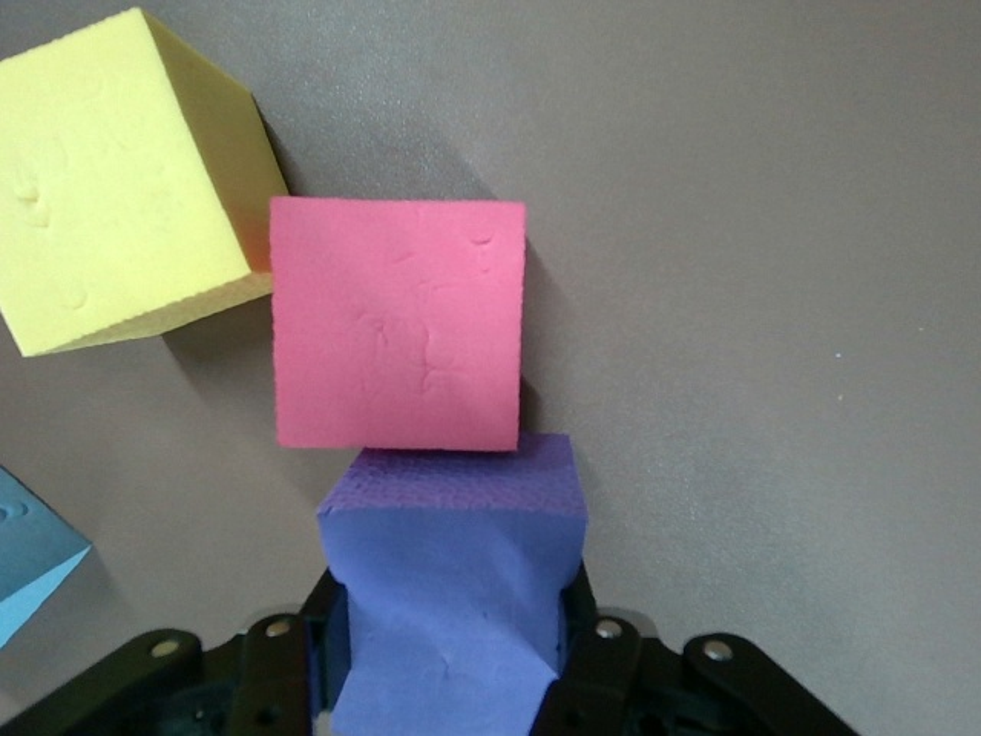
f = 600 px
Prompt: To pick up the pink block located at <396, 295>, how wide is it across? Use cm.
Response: Approx. 6 centimeters.

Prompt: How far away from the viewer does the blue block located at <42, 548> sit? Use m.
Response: Approx. 0.20 meters.

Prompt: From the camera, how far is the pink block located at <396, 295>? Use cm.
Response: Approx. 14 centimeters.

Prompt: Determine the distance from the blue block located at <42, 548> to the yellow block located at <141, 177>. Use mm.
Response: Approx. 140 millimeters.

